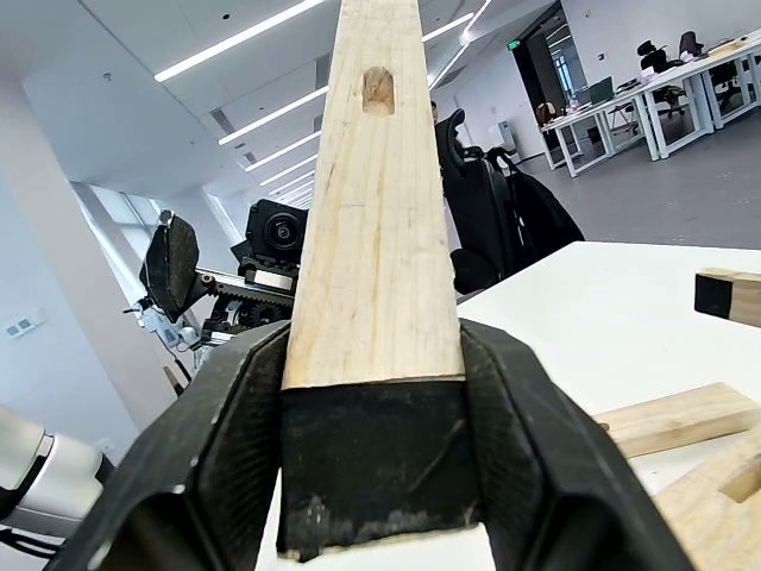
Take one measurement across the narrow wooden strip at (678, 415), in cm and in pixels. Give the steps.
True size ≈ 4.1 cm
Edges: (673, 395), (686, 444)
Apparent size = sqrt((686 - 673)^2 + (444 - 395)^2) = 51 px
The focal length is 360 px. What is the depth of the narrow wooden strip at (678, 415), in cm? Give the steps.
Distance from the camera = focal length * true size / apparent size = 360 * 4.1 / 51 = 28.9 cm
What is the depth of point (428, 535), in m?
0.069
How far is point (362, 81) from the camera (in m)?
0.114
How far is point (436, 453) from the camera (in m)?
0.072
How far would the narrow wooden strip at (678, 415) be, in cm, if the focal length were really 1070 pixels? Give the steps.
Distance from the camera = focal length * true size / apparent size = 1070 * 4.1 / 51 = 86.0 cm
